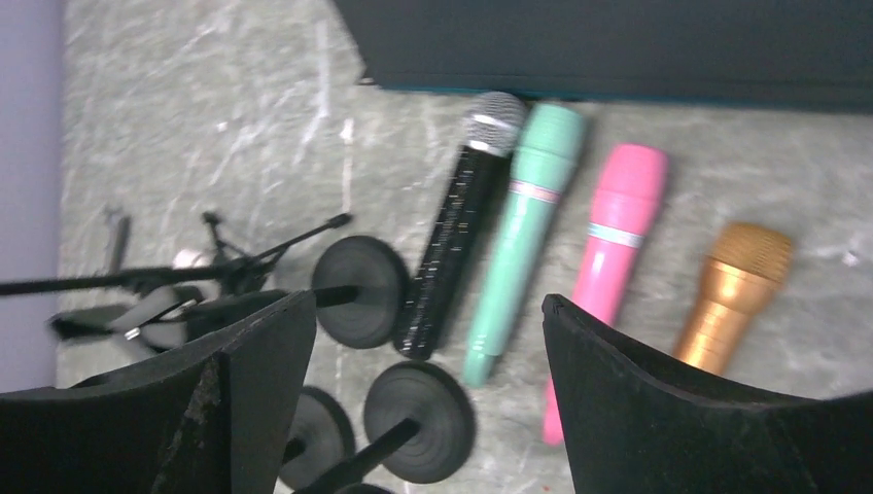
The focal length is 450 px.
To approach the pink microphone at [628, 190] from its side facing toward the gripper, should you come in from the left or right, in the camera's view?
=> Left
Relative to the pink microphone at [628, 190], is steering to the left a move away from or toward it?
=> Away from
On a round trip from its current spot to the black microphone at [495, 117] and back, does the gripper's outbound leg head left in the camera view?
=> No
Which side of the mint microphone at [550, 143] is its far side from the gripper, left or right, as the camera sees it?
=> Right
